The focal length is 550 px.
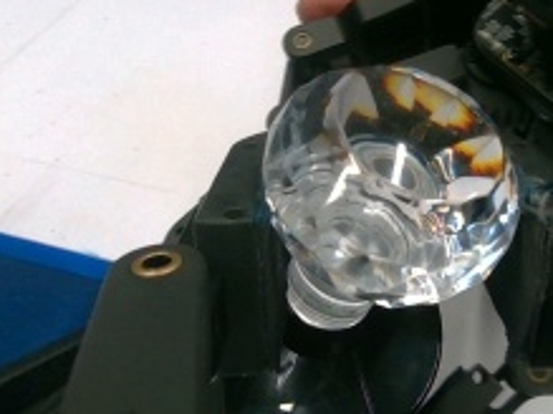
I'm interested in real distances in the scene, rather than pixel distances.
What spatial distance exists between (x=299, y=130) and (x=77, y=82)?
281mm

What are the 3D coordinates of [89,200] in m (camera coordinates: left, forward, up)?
(0.087, 0.272, 0.003)

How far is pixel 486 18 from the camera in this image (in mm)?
133

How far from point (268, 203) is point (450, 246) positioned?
27 mm

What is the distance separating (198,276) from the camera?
72 millimetres

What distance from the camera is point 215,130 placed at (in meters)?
0.305

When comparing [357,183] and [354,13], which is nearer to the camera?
[357,183]

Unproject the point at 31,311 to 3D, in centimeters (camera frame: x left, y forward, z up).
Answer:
(9.0, 21.7, -3.9)

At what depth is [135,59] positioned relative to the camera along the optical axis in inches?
13.73

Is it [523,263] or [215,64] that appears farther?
[215,64]

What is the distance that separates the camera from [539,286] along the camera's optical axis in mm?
75

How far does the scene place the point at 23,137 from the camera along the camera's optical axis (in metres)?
0.303

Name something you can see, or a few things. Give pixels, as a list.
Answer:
- clear faceted stopper (392,195)

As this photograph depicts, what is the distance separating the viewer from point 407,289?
0.249 feet

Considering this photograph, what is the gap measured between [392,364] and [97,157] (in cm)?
22.9

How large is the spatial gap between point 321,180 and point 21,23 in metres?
0.358

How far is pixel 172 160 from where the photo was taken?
0.289 metres

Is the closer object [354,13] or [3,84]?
[354,13]
